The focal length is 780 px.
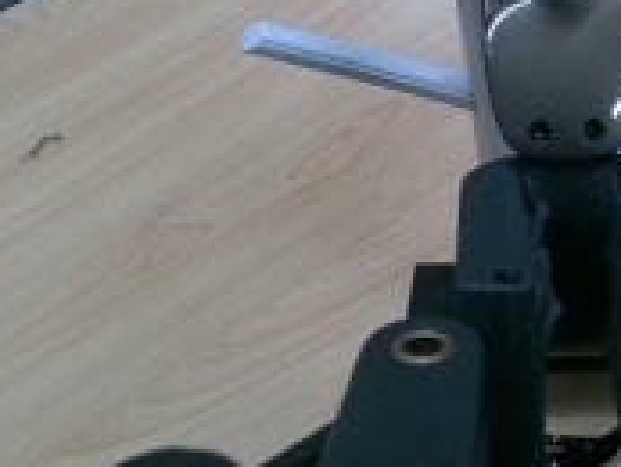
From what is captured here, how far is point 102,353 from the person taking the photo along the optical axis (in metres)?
0.327

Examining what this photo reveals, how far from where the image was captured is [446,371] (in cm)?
6.9

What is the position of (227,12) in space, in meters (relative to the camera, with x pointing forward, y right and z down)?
(0.408, -0.040, -0.112)

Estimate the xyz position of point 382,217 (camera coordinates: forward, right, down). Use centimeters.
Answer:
(32.7, 3.1, -0.7)

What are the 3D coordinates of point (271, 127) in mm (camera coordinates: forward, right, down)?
(364, -16, -48)

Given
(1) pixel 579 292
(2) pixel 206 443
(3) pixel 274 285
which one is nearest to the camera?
(1) pixel 579 292

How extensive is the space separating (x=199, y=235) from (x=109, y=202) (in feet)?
0.152

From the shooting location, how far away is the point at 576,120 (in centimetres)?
10.9

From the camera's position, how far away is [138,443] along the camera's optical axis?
1.001 feet

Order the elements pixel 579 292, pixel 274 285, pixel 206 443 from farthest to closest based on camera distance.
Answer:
pixel 274 285
pixel 206 443
pixel 579 292

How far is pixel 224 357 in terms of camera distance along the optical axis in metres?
0.314

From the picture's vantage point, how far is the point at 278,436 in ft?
0.959

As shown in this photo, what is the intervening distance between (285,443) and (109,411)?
0.224 feet

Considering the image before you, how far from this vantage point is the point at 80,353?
1.081 ft

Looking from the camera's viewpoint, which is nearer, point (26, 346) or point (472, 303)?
point (472, 303)

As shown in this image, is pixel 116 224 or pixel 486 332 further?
pixel 116 224

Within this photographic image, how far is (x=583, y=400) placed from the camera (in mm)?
109

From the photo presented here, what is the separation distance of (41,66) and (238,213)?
5.65 inches

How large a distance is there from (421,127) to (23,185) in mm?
178

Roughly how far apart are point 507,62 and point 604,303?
0.122ft

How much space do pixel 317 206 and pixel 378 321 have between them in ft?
0.198

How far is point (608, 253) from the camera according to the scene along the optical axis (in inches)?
4.06
